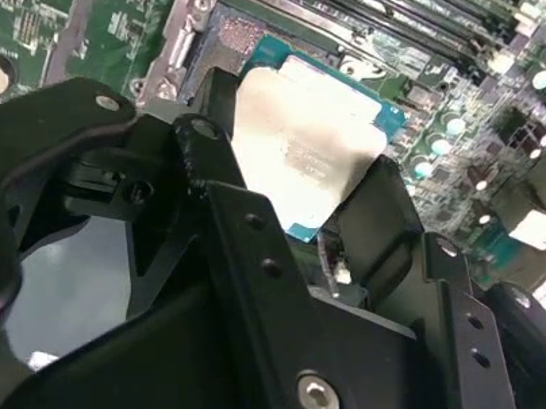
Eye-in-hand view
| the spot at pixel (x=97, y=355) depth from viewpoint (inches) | 2.6 |
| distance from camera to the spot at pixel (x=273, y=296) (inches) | 2.9 |
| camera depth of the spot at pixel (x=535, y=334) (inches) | 4.2 |
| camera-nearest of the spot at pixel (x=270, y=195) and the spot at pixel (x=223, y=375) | spot at pixel (x=223, y=375) |
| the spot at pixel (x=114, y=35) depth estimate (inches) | 9.1 |
